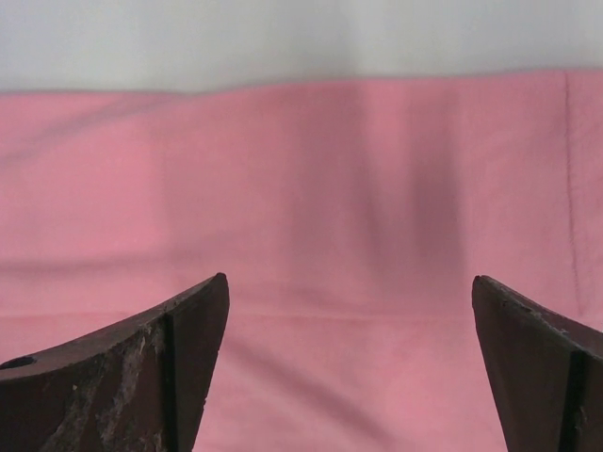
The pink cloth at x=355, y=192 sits 7.3 centimetres from the gripper's fingertips.
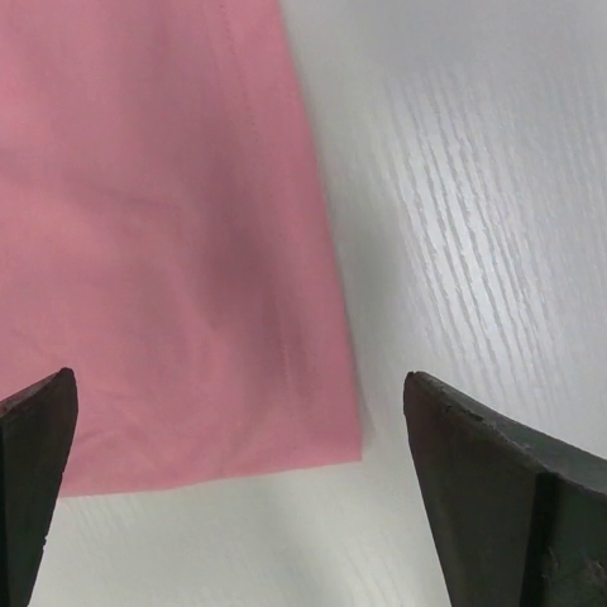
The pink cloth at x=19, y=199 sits 10.7 centimetres from the gripper's fingertips.
